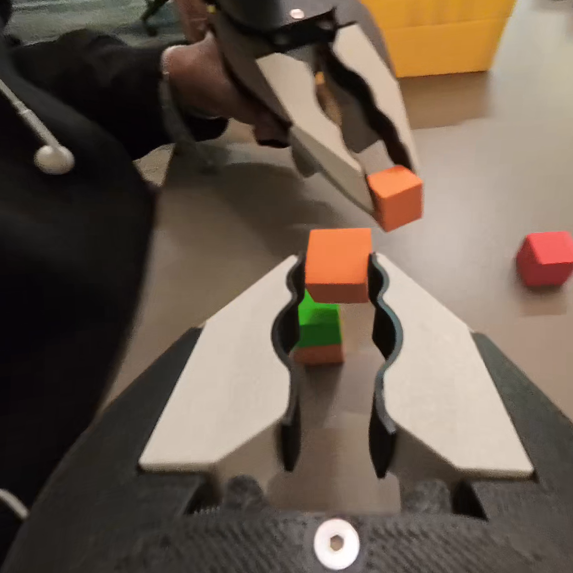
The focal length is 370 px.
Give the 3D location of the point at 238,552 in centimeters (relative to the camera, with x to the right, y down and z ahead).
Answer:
(-0.6, 3.5, 5.0)

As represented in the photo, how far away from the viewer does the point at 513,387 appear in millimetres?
71

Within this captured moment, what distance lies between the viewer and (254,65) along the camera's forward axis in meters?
0.204

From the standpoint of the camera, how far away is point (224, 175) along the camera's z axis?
340 mm

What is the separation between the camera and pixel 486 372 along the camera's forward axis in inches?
2.97

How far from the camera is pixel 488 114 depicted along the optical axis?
328mm

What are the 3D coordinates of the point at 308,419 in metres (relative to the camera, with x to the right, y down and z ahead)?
(0.015, 0.074, 0.206)

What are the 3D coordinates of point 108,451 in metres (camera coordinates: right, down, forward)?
(-0.030, 0.029, 0.071)

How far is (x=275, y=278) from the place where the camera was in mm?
116

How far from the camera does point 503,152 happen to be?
0.972 feet

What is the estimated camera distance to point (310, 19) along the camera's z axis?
0.691ft

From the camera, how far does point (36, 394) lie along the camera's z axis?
0.207 metres
